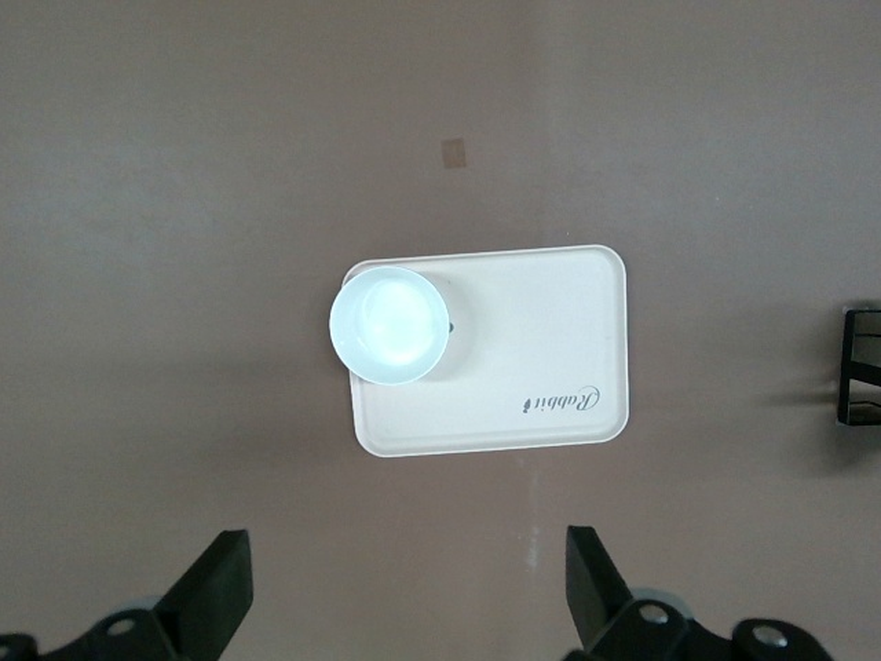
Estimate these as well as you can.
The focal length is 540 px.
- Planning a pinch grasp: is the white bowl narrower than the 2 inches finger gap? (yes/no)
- no
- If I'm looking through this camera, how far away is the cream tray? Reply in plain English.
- The camera is 23.3 inches from the cream tray.
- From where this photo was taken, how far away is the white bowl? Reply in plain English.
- It's 22.5 inches away.
